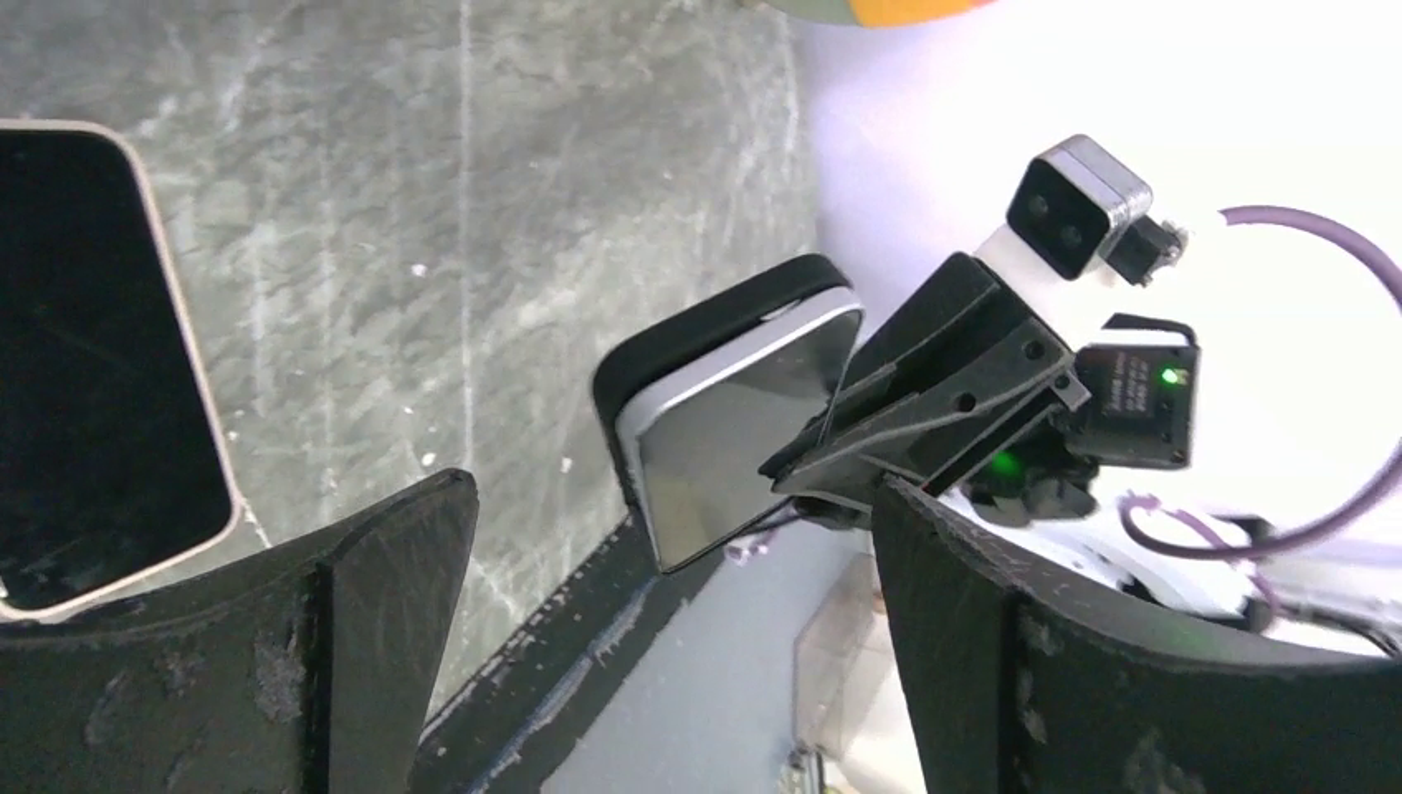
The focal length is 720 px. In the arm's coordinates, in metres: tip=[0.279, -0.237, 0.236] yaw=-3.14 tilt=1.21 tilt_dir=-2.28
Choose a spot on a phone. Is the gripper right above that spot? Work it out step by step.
Phone: pixel (119, 503)
Going straight down, the gripper lands at: (181, 414)
Error right in the image ≈ -0.020 m
Error up in the image ≈ -0.029 m
Image right, in the arm's axes = (cos(yaw), sin(yaw)) = (cos(-3.14), sin(-3.14)) = (-1.000, -0.002)
Image up, in the arm's axes = (-sin(yaw), cos(yaw)) = (0.002, -1.000)
Move = error right × image right + error up × image up = -0.020 × (-1.000, -0.002) + (-0.029) × (0.002, -1.000) = (0.020, 0.029) m
Target = tip + move = (0.279, -0.237) + (0.020, 0.029) = (0.299, -0.208) m
Length of the move = √(0.020² + 0.029²) = 0.035 m
Lined up (within 0.02 m)? 0.035 ≥ 0.02, so no
